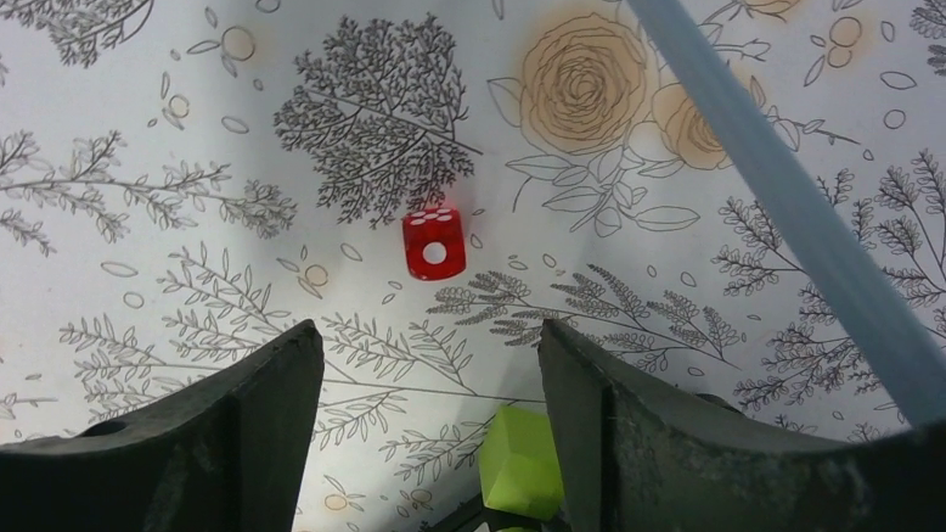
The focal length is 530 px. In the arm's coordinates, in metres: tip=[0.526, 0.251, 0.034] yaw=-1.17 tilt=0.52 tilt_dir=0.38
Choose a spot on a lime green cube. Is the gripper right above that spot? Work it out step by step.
Lime green cube: at (522, 482)
Spot straight below the gripper: (432, 286)
Error right in the picture ≈ 0.029 m
Error up in the picture ≈ -0.060 m
Picture right, in the arm's axes = (cos(yaw), sin(yaw)) = (cos(-1.17), sin(-1.17)) = (0.390, -0.921)
Picture up, in the arm's axes = (-sin(yaw), cos(yaw)) = (0.921, 0.390)
Move = error right · picture right + error up · picture up = 0.029 · (0.390, -0.921) + (-0.060) · (0.921, 0.390) = (-0.044, -0.050) m
Goal = tip + move = (0.526, 0.251) + (-0.044, -0.050) = (0.482, 0.201) m
Distance to move = √((-0.044)² + (-0.050)²) = 0.067 m
Lined up (within 0.02 m)? 0.067 ≥ 0.02, so no
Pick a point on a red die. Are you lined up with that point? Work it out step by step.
Red die: at (432, 227)
Spot straight below the gripper: (432, 286)
Error right in the picture ≈ 0.000 m
Error up in the picture ≈ 0.025 m
Picture right, in the arm's axes = (cos(yaw), sin(yaw)) = (cos(-1.17), sin(-1.17)) = (0.390, -0.921)
Picture up, in the arm's axes = (-sin(yaw), cos(yaw)) = (0.921, 0.390)
Move = error right · picture right + error up · picture up = 0.000 · (0.390, -0.921) + 0.025 · (0.921, 0.390) = (0.023, 0.010) m
Goal = tip + move = (0.526, 0.251) + (0.023, 0.010) = (0.549, 0.261) m
Distance to move = √(0.023² + 0.010²) = 0.025 m
Lined up (within 0.02 m)? 0.025 ≥ 0.02, so no
